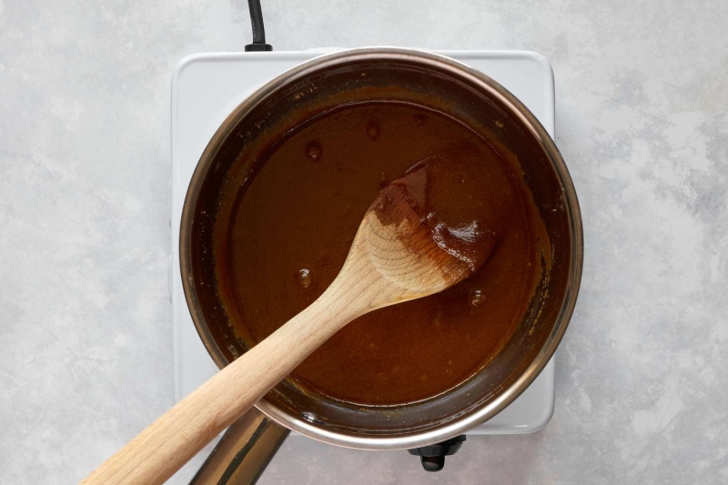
For a 10 cm opening, is the saucepan at <237, 172> narrow enough?
(A) Yes
(B) No
B

Is the wooden spoon at <254, 373> or is the saucepan at <237, 172> the farther one from the camera?
(A) the saucepan
(B) the wooden spoon
A

